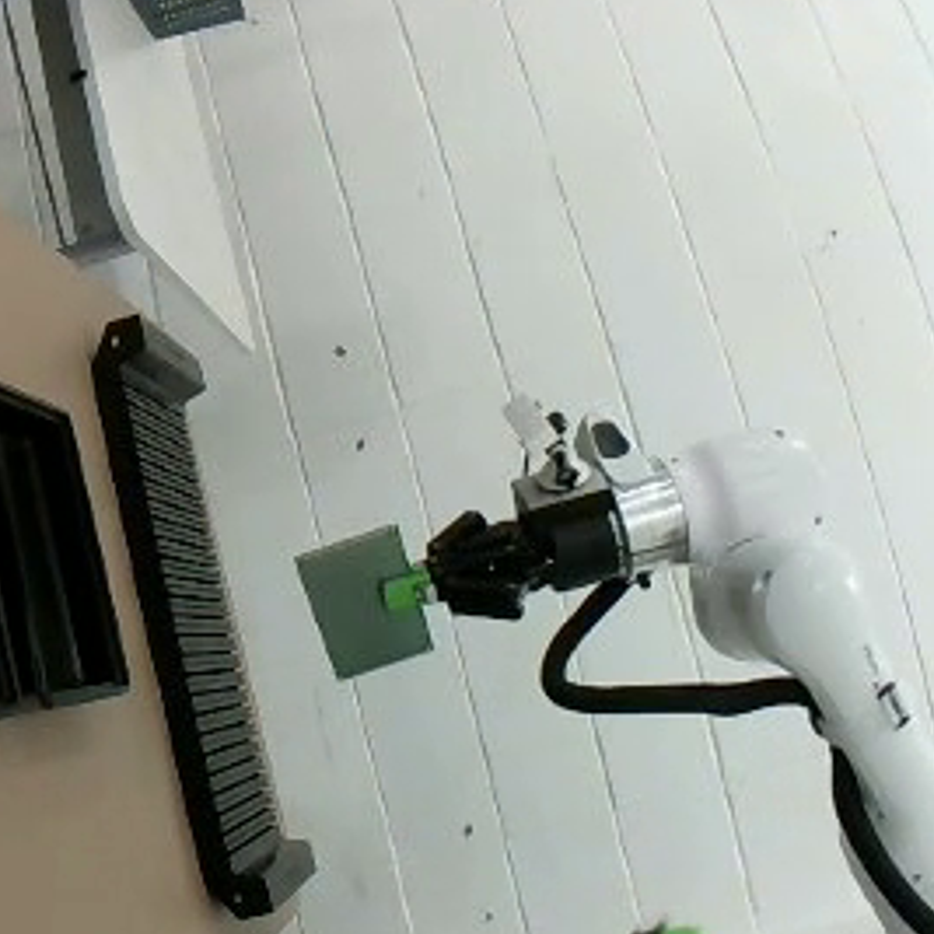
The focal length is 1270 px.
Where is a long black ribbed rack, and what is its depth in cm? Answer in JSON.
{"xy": [141, 372], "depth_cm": 100.6}
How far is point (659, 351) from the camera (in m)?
2.065
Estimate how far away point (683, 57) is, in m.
2.091
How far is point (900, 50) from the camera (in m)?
2.012
